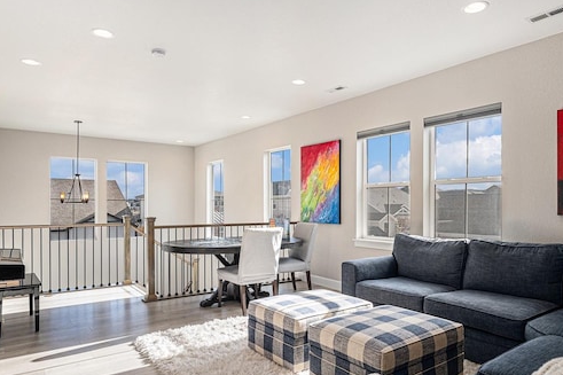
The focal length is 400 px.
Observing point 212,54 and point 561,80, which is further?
point 212,54

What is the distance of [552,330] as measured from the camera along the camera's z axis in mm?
2295

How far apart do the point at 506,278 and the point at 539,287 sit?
0.81ft

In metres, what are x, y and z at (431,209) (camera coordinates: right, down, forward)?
(1.66, 0.24, 4.29)

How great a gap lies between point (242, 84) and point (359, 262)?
247 centimetres

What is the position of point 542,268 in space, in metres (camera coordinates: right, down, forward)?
(1.99, 0.62, 2.90)

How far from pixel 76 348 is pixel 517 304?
3523 mm

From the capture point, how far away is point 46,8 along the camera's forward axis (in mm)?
2939

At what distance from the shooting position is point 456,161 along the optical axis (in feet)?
13.5

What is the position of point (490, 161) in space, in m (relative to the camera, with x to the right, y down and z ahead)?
(2.07, -0.26, 3.82)

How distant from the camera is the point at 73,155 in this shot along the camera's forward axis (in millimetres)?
8357

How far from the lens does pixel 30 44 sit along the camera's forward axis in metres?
3.60

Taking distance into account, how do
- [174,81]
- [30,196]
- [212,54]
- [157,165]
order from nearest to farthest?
[212,54], [174,81], [30,196], [157,165]

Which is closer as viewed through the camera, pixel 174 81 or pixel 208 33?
pixel 208 33

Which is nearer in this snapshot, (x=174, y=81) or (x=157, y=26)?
(x=157, y=26)

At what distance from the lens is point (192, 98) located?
17.7 ft

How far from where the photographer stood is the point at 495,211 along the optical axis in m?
3.75

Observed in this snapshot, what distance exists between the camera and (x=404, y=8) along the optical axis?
9.35ft

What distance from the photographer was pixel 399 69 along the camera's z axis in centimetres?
414

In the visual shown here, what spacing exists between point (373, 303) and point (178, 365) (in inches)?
69.0

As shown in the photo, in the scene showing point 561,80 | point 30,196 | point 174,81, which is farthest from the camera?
point 30,196

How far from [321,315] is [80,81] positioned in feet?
12.7

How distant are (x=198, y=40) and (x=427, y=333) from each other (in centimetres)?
291
